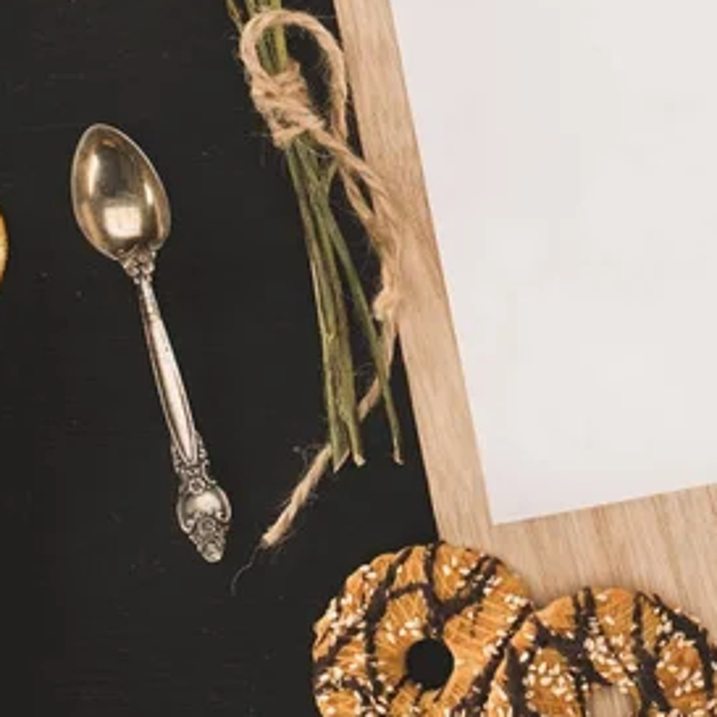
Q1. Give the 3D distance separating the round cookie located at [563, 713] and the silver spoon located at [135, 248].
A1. 5.7in

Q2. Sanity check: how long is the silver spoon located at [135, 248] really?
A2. 4.1in

